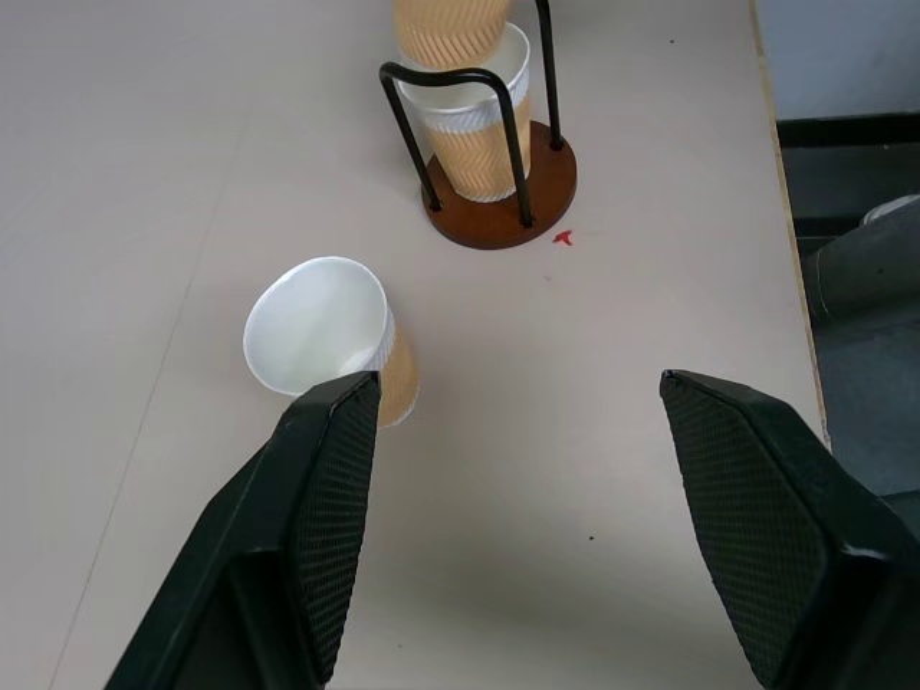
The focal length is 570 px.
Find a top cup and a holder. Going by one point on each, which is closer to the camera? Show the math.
Top cup: pixel (442, 35), depth ≈ 26.2 cm
Holder: pixel (480, 226), depth ≈ 36.5 cm
Compare the depths: 26.2 < 36.5
Closer: top cup
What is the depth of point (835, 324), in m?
0.56
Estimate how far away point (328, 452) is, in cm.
7.4
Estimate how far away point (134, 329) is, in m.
0.40
